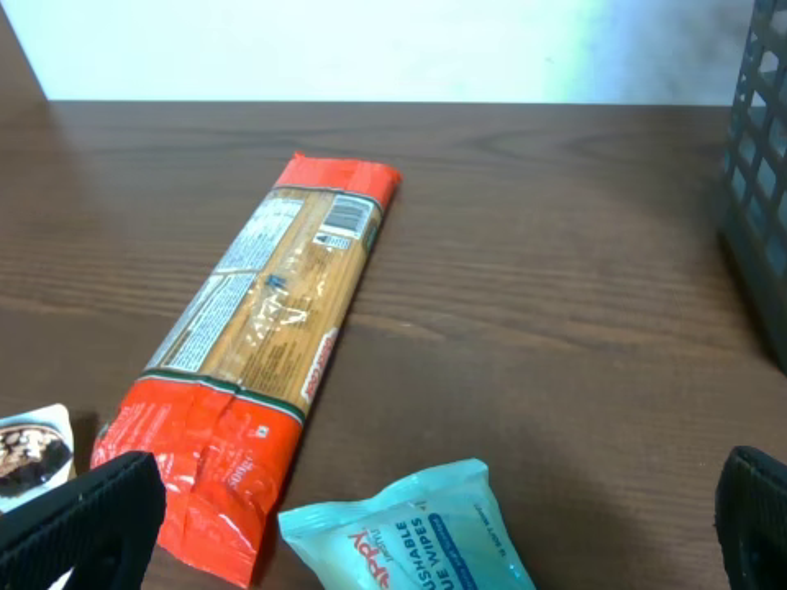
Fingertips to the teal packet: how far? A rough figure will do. 10cm.
